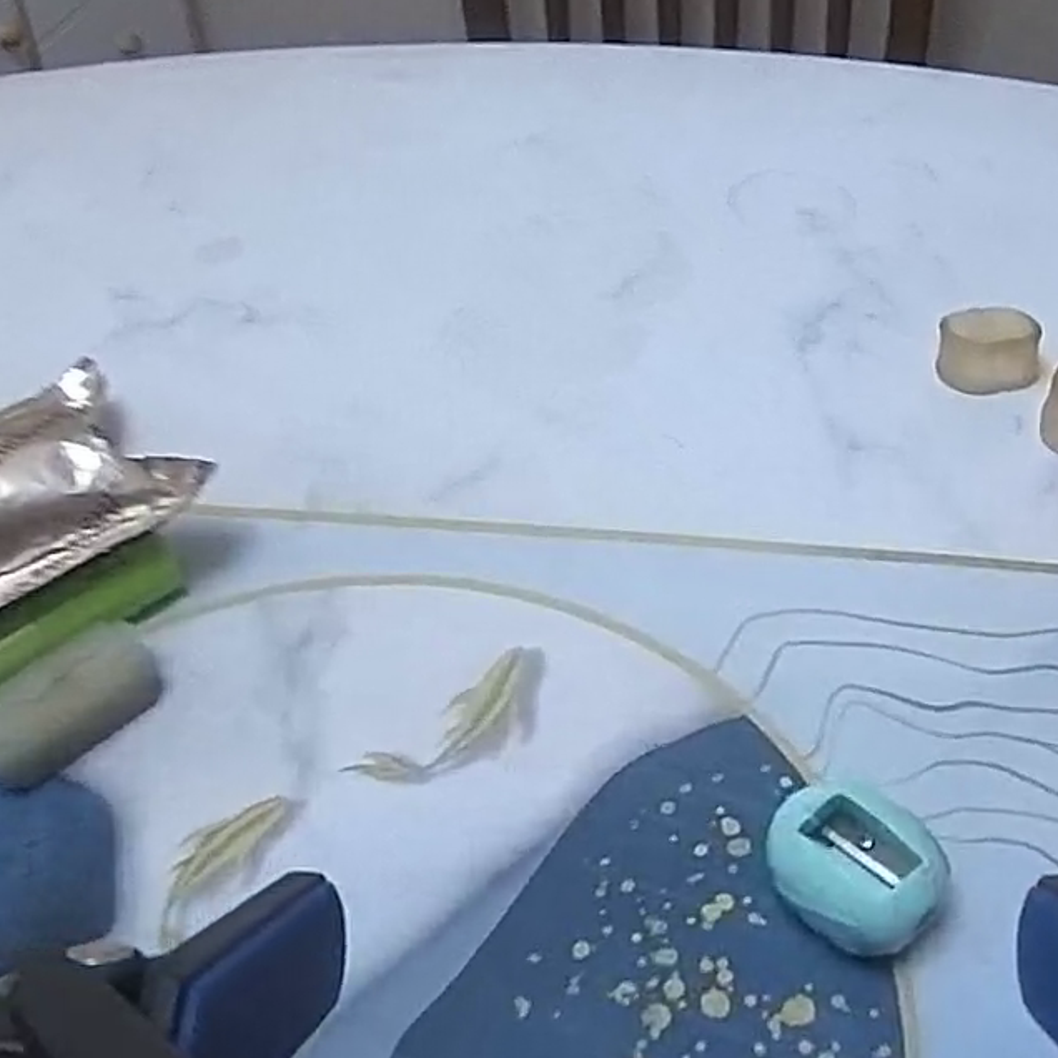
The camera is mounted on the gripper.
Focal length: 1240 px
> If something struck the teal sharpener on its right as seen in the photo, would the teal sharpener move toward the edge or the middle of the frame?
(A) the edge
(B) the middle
B
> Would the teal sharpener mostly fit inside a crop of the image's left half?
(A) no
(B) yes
A
